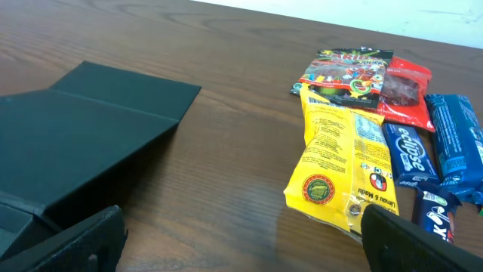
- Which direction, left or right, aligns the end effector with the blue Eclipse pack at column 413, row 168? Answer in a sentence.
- Aligning the TCP with the blue Eclipse pack at column 413, row 168 requires a shift to the right.
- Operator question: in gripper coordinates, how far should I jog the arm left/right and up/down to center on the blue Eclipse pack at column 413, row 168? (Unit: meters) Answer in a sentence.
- In the gripper's frame, pointing the fingers straight at the blue Eclipse pack at column 413, row 168 calls for a shift of 0.179 meters right and 0.065 meters down.
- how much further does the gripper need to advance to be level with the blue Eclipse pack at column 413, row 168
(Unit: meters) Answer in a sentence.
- For the fingertips to be even with the blue Eclipse pack at column 413, row 168, the arm must advance 0.144 meters.
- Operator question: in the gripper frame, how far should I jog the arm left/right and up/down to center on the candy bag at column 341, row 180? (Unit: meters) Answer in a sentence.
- The alignment correction needed for the candy bag at column 341, row 180 in the end effector's frame is 0.090 meters right and 0.056 meters down.
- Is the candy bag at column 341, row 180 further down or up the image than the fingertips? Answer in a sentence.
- In the image, the candy bag at column 341, row 180 appears further up.
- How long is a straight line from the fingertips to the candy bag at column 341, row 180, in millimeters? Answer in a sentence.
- The candy bag at column 341, row 180 lies roughly 153 millimeters from the fingertips.
